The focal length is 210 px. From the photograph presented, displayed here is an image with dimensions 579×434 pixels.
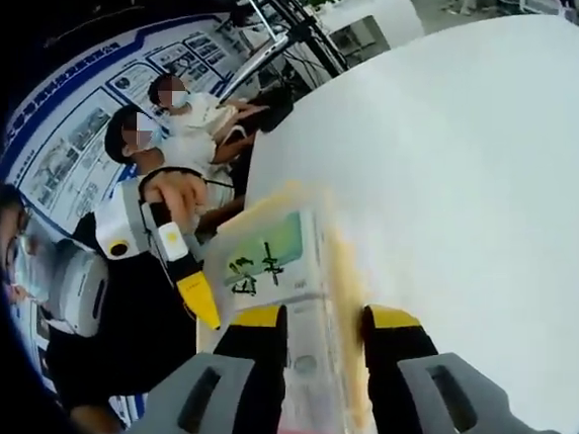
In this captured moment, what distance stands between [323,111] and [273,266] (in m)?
0.323

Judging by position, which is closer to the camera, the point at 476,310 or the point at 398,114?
the point at 476,310

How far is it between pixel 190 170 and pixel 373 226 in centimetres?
21.5

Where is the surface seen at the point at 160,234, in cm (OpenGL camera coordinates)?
(-11.0, -1.5, -15.7)

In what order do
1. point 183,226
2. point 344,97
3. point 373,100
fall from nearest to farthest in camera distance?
point 183,226
point 373,100
point 344,97

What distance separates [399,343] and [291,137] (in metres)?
0.388

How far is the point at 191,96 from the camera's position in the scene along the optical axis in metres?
1.135

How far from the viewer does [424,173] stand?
7.30 inches

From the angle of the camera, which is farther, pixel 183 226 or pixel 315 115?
pixel 315 115

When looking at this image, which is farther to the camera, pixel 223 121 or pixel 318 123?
pixel 223 121

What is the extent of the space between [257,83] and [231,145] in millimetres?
1415

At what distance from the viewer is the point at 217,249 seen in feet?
0.693

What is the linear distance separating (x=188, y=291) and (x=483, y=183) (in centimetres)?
27.2

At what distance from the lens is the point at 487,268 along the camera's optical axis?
111mm

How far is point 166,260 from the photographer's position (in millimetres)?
156

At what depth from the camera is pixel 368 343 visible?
0.077 m

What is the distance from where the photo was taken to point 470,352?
3.65 inches

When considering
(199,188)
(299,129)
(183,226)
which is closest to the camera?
(183,226)

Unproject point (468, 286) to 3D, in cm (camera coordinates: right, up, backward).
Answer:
(13.6, -5.7, -11.8)

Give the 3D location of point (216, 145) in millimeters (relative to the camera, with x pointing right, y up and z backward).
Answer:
(-408, 381, -1072)

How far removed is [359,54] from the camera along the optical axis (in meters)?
1.795

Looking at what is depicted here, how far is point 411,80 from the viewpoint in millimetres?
254

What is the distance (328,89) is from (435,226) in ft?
1.245
